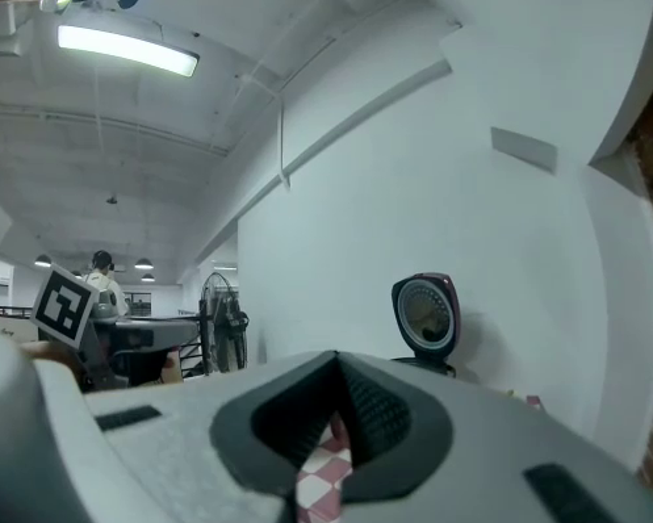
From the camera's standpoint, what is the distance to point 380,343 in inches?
32.41

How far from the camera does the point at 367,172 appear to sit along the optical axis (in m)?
0.918

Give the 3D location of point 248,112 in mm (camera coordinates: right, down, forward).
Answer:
(-940, -1736, 1941)

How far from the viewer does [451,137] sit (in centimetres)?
62.3

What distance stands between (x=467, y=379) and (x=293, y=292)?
1.050 metres

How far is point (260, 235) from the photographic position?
1.672m

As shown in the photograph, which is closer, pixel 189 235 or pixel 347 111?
pixel 347 111

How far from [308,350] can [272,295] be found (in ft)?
1.704

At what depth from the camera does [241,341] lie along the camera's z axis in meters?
1.391

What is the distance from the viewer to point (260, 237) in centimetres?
167.0

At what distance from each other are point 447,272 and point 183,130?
10.471 ft

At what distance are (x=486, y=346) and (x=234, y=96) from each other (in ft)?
9.437

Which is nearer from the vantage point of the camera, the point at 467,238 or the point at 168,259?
the point at 467,238

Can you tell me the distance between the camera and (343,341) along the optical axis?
0.973 m

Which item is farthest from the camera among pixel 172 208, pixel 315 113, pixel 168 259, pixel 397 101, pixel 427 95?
pixel 168 259

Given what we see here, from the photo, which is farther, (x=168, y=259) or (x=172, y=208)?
(x=168, y=259)

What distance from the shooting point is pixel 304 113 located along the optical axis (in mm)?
1246

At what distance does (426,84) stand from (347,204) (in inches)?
28.45

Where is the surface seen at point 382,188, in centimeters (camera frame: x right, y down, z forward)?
(25.6, -33.6, 85.3)

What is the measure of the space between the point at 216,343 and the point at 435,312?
1495 millimetres

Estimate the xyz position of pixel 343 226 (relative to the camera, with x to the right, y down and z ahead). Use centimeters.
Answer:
(8.7, -18.0, 101.0)

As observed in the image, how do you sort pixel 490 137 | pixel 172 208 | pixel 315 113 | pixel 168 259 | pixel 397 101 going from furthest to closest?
1. pixel 168 259
2. pixel 172 208
3. pixel 315 113
4. pixel 397 101
5. pixel 490 137

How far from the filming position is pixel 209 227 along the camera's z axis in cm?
290.7
